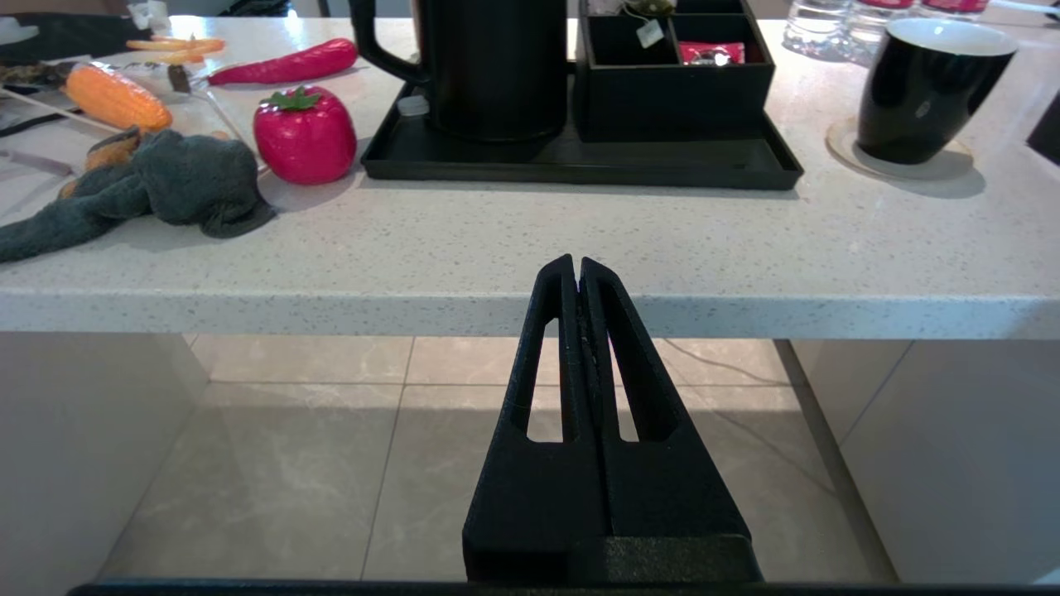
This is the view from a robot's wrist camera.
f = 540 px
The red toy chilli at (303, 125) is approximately 71 millimetres in width.
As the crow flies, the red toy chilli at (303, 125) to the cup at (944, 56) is 483 millimetres.
